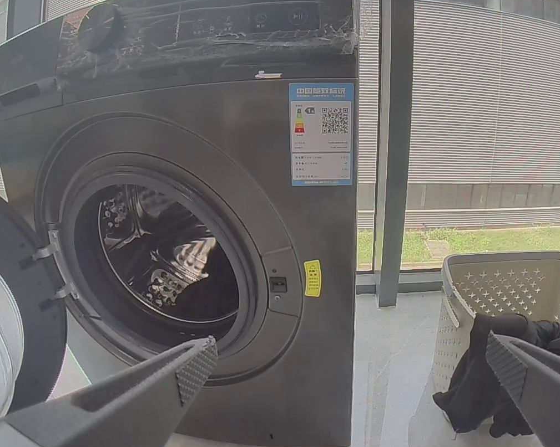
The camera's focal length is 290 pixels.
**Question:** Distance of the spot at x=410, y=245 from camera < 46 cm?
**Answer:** no

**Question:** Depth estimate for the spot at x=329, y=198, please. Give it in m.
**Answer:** 0.319 m

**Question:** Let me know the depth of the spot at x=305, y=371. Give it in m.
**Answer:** 0.441 m

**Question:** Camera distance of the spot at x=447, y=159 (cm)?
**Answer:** 86.9 cm

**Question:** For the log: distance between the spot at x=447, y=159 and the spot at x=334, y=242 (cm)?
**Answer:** 76.9 cm

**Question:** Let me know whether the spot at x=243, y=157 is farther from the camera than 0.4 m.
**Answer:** no

